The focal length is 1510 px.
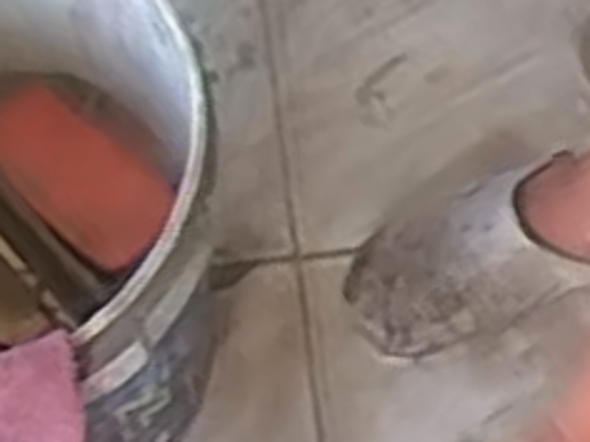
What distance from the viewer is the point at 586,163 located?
1.031m

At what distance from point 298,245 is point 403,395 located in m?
0.140

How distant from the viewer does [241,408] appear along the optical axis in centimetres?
108.6

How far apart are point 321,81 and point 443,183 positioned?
0.128 metres

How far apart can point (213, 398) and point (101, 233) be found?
0.182 metres

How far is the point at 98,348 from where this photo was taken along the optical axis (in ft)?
2.494

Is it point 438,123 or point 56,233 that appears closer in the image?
point 56,233

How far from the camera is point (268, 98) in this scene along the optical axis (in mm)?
1187

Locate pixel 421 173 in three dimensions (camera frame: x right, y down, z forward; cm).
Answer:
(9.7, -3.7, 116.0)

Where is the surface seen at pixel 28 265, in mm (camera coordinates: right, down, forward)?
(-163, 28, 942)

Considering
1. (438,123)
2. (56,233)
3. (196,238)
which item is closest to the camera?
(196,238)

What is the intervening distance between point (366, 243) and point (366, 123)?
121 millimetres

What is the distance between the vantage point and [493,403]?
1.083 metres

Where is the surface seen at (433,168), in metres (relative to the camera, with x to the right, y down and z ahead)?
(0.107, -0.041, 1.163)

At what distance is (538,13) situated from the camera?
1214mm

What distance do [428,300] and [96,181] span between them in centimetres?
24.6

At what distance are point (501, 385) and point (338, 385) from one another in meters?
0.118

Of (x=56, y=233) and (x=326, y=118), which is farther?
(x=326, y=118)

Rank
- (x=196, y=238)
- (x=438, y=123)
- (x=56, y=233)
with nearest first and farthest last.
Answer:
1. (x=196, y=238)
2. (x=56, y=233)
3. (x=438, y=123)

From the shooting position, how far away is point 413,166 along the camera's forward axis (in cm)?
116.3

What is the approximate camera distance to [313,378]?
3.603ft

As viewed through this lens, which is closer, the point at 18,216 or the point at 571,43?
the point at 18,216

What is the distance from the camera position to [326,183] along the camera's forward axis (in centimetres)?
115.8
